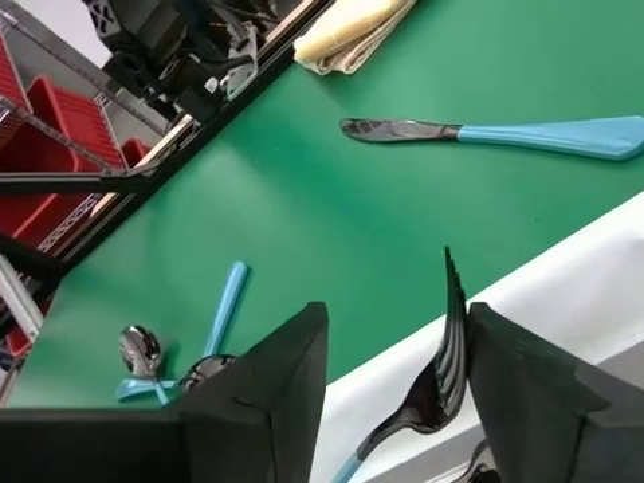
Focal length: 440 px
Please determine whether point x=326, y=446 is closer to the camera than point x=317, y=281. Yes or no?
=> Yes.
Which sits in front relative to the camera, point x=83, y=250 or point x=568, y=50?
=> Point x=568, y=50.
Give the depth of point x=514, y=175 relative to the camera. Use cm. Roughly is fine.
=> Roughly 20 cm.
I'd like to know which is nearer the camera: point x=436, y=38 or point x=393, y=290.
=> Point x=393, y=290.
